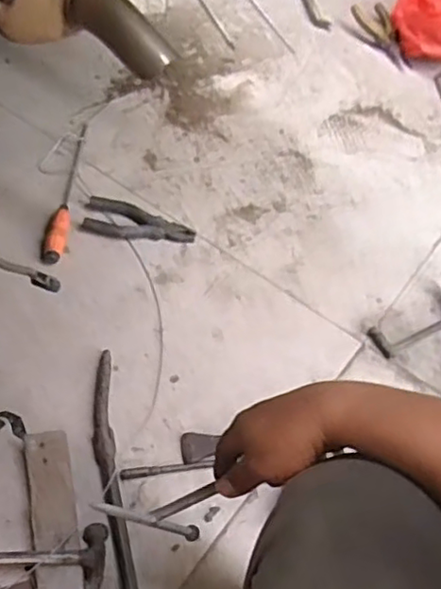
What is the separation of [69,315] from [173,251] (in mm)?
195

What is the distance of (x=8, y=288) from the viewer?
0.909 meters

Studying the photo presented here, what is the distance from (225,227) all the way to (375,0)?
596mm

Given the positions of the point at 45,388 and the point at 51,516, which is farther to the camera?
the point at 45,388

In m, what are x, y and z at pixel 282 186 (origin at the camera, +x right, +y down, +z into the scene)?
(0.095, -0.165, 1.114)

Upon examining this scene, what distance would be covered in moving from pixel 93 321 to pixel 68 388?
0.368ft

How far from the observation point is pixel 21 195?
1.024m

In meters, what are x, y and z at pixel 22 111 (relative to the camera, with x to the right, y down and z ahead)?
(-0.345, -0.306, 1.127)

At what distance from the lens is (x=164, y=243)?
1004mm

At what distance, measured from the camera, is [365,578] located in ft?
1.291

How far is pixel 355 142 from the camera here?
1.190 m

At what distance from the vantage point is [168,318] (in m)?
0.942

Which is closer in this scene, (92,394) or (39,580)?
(39,580)

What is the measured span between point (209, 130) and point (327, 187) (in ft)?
0.729

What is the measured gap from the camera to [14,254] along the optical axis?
940mm

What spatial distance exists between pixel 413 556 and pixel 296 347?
0.554m

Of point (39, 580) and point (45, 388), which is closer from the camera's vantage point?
point (39, 580)

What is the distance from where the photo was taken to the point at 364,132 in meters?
1.200

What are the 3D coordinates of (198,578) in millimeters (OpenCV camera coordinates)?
(-24, 349, 728)

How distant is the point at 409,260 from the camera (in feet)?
3.483

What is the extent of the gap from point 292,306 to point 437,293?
0.730 ft
